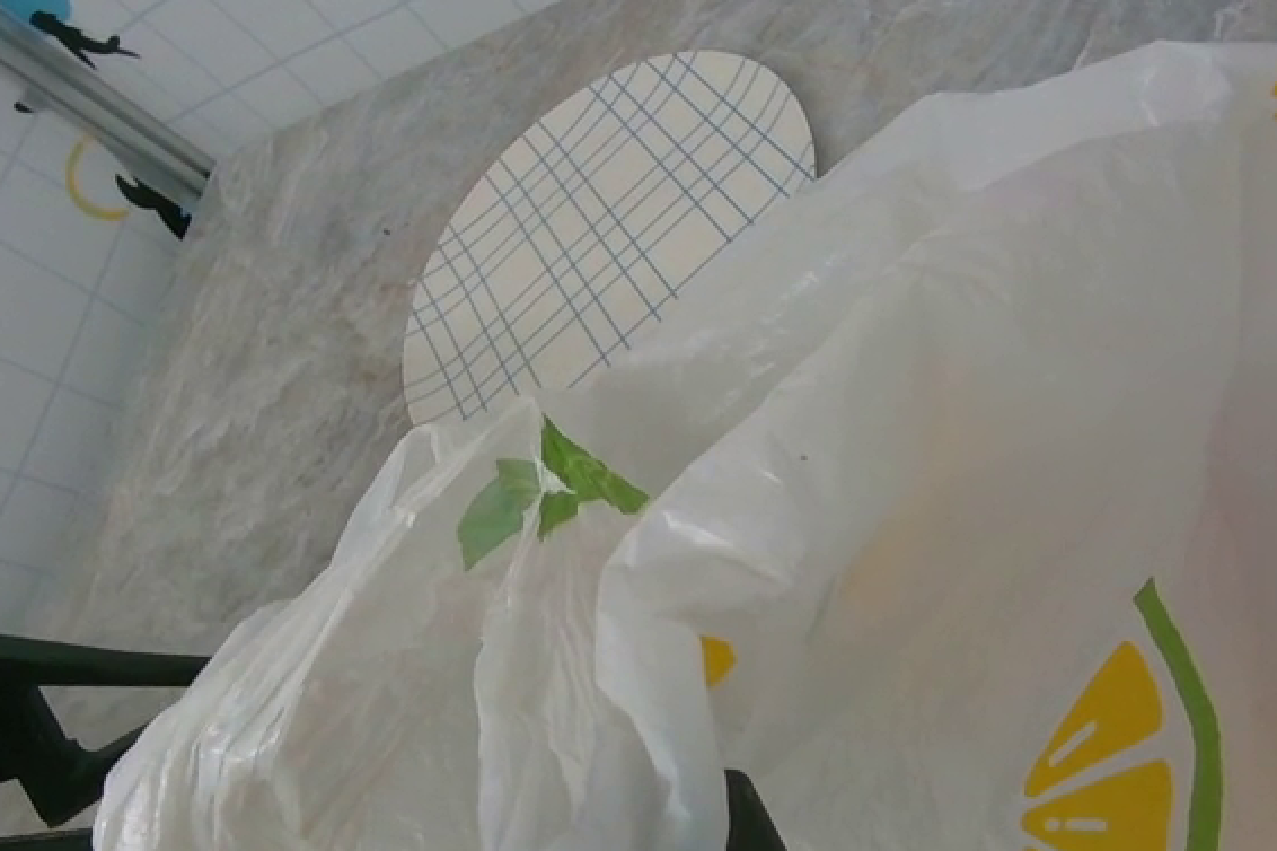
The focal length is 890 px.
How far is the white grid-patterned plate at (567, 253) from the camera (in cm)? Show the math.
True size ≈ 25.3 cm
Edges: (409, 399), (762, 66)
Size in the image = √((762 - 409)² + (399 - 66)²) = 485 px
Distance from the camera = focal length × true size / size in the image = 890 × 25.3 / 485 = 46.4 cm
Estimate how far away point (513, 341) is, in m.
0.465
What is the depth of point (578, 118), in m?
0.507
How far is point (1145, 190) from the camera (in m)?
0.170
